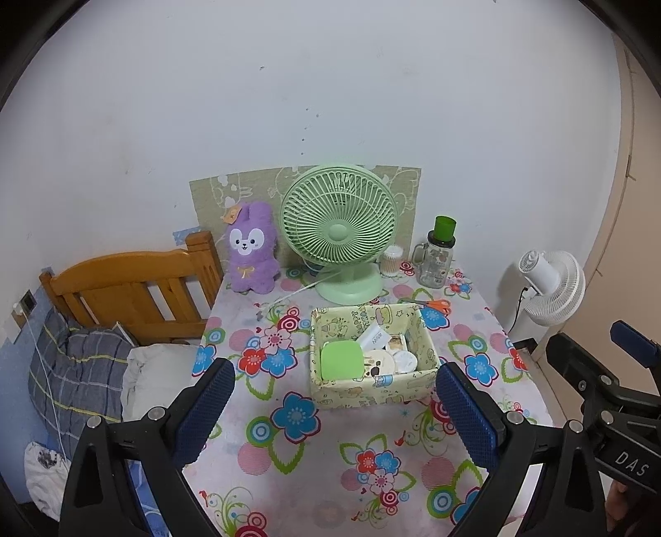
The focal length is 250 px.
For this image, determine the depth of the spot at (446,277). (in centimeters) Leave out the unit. 63.2
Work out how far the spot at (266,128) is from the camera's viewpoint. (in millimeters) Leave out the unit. 493
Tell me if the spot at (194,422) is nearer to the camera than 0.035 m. no
